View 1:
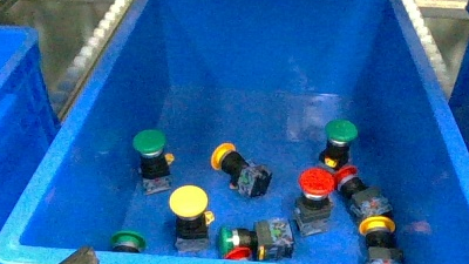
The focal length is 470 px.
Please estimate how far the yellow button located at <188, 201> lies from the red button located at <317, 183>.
14.2 cm
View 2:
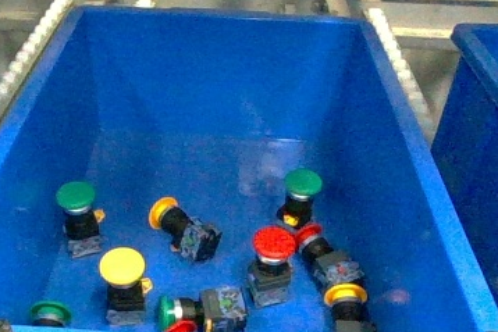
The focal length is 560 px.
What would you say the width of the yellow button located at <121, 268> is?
3.9 cm
